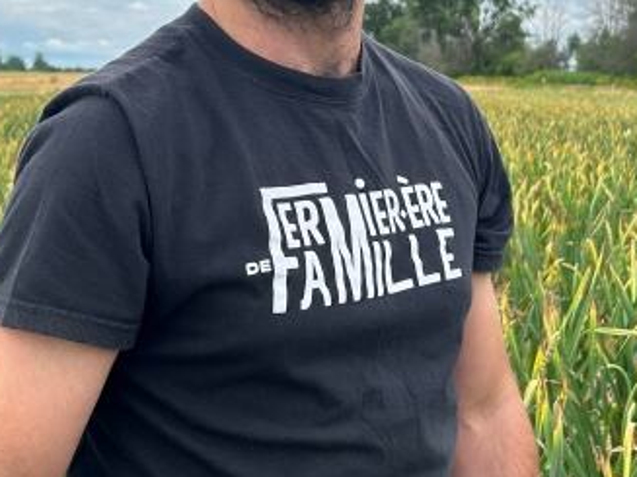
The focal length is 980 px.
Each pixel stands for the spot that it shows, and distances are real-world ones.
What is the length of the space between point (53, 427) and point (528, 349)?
2160 millimetres

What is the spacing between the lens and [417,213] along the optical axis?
4.70 feet

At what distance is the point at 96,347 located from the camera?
1.09 m

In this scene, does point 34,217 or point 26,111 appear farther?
point 26,111

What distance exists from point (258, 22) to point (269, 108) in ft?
0.42

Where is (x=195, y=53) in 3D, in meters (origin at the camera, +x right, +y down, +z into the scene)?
(-0.16, -0.24, 1.28)

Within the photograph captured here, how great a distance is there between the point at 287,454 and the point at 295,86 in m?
0.48

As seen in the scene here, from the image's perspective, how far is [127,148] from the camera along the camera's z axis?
112 centimetres

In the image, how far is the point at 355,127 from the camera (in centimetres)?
139

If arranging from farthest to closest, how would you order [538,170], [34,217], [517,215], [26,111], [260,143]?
[26,111], [538,170], [517,215], [260,143], [34,217]

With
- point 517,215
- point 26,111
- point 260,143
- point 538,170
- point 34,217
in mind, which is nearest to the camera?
point 34,217

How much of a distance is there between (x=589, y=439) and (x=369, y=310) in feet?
4.45

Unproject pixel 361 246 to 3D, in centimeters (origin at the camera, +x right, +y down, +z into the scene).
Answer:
(6, 1, 132)

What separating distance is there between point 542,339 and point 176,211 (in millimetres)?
2110

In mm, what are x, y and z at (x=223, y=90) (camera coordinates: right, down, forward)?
(-124, -192, 1259)

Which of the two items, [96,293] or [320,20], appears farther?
[320,20]

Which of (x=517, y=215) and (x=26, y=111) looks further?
(x=26, y=111)

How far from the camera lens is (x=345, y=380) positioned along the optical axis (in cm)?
129

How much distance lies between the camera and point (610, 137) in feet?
37.0

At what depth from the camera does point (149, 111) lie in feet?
3.77

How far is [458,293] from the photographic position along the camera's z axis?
1508mm

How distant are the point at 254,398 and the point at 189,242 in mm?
217

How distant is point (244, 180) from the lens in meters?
1.21
